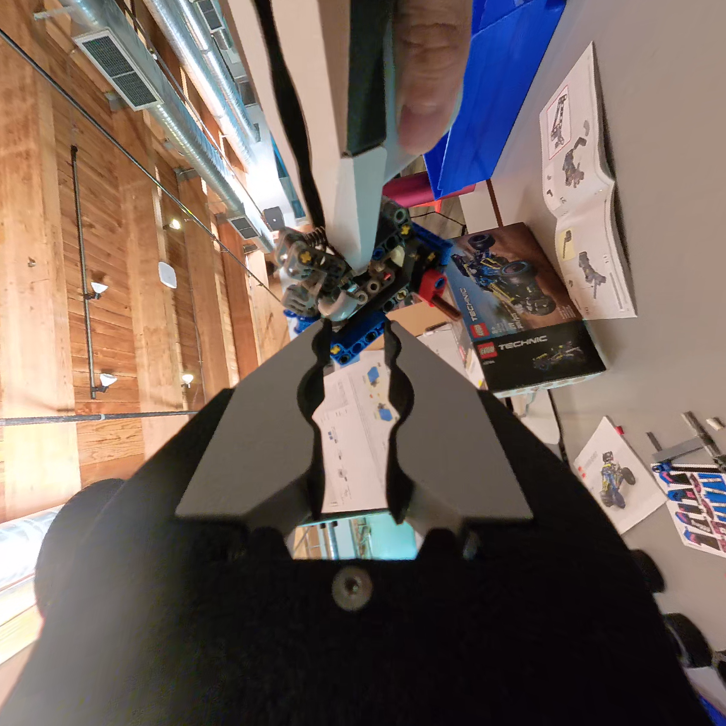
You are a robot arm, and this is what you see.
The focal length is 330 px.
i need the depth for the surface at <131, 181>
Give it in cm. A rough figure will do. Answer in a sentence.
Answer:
In this image, the depth of the surface at <131, 181> is roughly 369 cm.
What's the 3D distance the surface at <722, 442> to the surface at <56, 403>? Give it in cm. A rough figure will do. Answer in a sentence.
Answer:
A string stretched from the surface at <722, 442> to the surface at <56, 403> would measure 293 cm.
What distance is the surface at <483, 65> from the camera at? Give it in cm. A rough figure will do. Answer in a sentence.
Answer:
The surface at <483, 65> lies at roughly 38 cm from the camera.
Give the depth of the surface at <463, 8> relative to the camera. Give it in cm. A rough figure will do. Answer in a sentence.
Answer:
The scene depth at the surface at <463, 8> is 8 cm.
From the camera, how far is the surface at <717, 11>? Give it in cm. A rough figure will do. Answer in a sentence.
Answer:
The surface at <717, 11> is at a depth of 22 cm.
